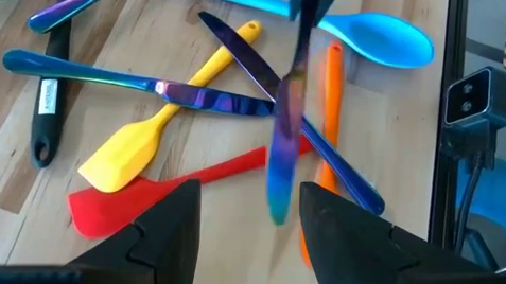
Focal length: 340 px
how far sideways is the yellow spatula near (121, 158) from the tool tip
=> left: 8.5 centimetres
Lining up with the red spatula near (104, 211) — what's the left/right and up/down move for the gripper?
=> left: 9.5 centimetres / down: 8.4 centimetres
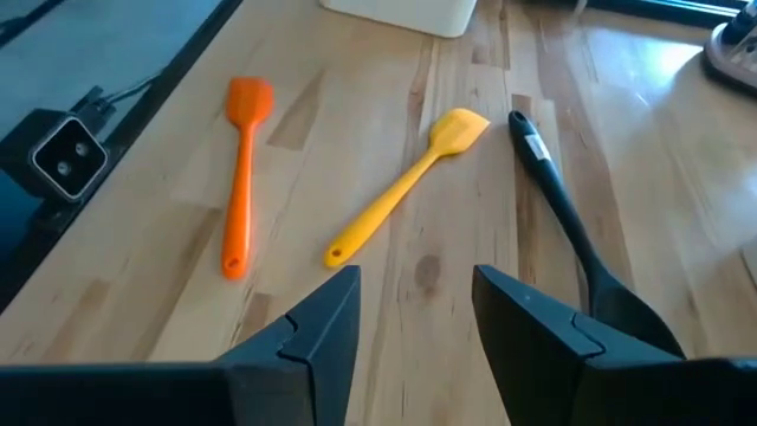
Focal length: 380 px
how far sideways is the orange spatula near (251, 90) from the tool tip
=> left: 13.3 centimetres
Lining up with the white bin near (438, 19) — what's the left/right and up/down move for the gripper?
=> right: 4.7 centimetres / up: 10.9 centimetres
